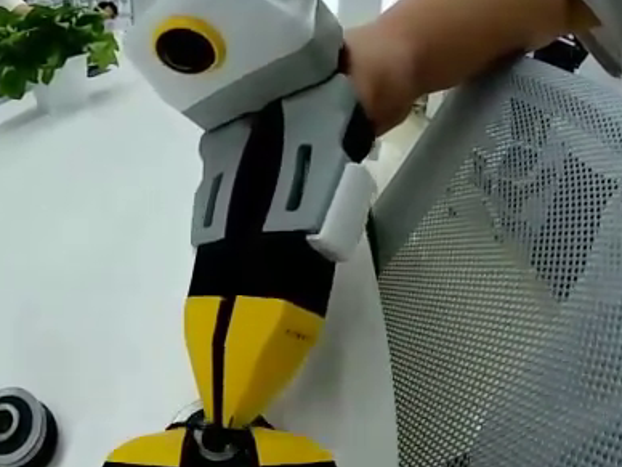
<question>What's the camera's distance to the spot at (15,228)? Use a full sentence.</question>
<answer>From the lens, the spot at (15,228) is about 220 millimeters away.</answer>
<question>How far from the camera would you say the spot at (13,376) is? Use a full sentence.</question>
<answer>The spot at (13,376) has a depth from the camera of 116 millimeters.</answer>
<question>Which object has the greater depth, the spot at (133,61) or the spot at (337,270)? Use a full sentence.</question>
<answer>Of the spot at (133,61) and the spot at (337,270), the one sitting further away is the spot at (337,270).</answer>
